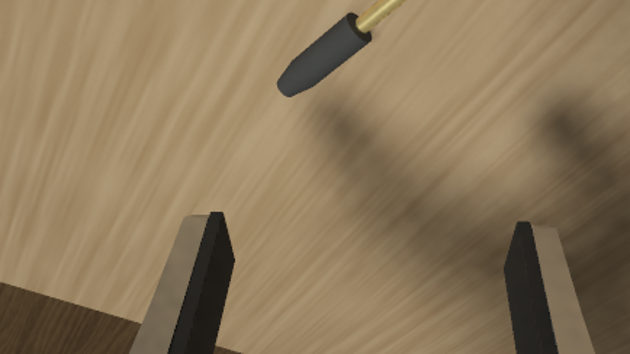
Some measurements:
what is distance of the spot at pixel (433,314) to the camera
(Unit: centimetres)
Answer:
approximately 23.6 centimetres
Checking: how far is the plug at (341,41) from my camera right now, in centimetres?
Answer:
approximately 13.8 centimetres
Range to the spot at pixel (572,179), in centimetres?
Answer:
approximately 17.4 centimetres
